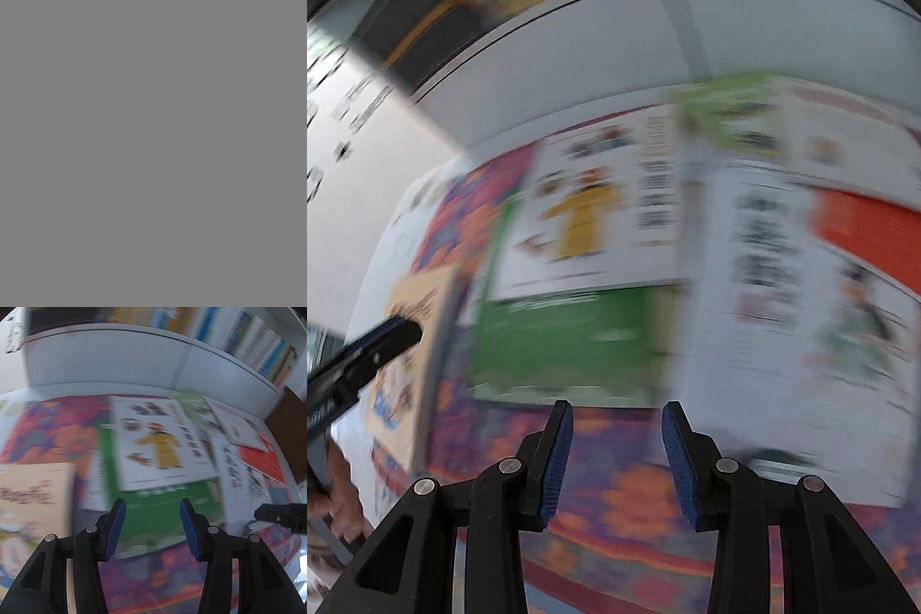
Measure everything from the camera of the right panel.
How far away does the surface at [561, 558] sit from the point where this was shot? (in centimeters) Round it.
The surface at [561, 558] sits about 15 cm away.
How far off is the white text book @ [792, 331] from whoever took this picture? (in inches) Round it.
I'd estimate 6 in.
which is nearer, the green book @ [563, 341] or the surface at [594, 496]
The surface at [594, 496] is closer.
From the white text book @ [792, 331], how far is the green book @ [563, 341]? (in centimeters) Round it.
The distance is about 15 cm.
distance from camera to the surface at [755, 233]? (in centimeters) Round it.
16 cm, roughly.
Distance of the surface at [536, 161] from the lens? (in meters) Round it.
I'd say 0.30 m.
